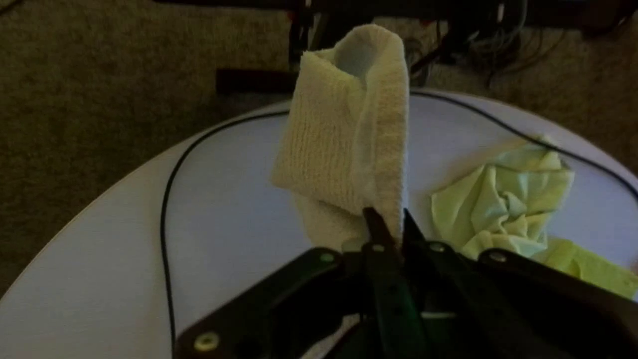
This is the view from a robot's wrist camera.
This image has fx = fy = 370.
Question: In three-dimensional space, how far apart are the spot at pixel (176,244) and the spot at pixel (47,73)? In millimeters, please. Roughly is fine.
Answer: 1019

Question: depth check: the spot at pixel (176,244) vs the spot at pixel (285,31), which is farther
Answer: spot at pixel (285,31)

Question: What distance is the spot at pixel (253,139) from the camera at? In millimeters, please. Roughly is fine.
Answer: 531

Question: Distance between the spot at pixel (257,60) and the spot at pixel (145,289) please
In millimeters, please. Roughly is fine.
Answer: 914

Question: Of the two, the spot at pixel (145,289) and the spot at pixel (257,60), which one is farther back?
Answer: spot at pixel (257,60)

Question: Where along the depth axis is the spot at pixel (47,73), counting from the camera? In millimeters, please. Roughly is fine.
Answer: 1163

